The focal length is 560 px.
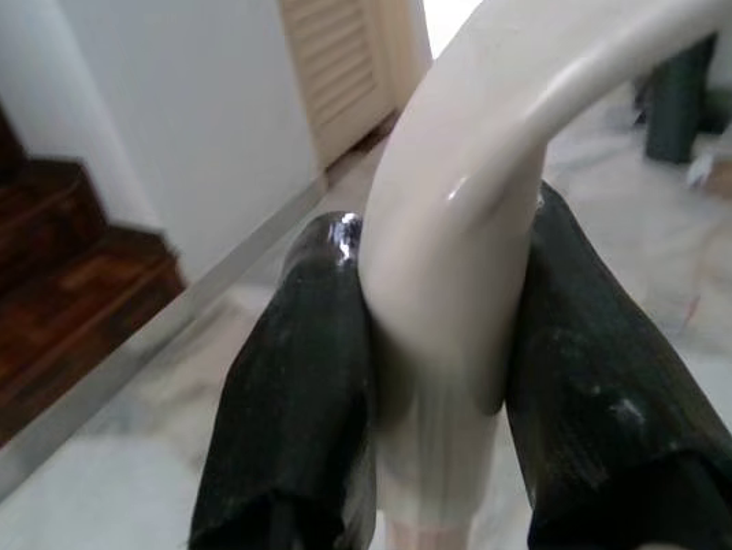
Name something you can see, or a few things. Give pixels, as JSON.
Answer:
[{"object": "white curved grip", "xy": [482, 188]}]

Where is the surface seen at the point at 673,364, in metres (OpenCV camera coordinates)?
(0.034, 0.010, 0.061)

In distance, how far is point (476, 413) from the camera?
0.078m

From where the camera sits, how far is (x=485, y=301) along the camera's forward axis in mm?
63

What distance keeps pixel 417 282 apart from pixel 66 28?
1.107 m

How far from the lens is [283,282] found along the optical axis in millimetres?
74

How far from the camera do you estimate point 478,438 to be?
3.31 inches

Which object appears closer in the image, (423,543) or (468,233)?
(468,233)

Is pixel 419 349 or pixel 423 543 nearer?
pixel 419 349

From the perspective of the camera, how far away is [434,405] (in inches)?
2.95

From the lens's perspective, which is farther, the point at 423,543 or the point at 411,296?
the point at 423,543

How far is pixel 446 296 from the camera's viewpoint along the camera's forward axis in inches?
2.43

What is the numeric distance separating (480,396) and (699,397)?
0.087ft

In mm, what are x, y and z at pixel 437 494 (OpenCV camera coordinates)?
(12, 36, 93)

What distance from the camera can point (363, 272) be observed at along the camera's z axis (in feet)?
0.219

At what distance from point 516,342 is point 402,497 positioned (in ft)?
0.132

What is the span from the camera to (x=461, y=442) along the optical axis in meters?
0.083

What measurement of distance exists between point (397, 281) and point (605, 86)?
0.033m
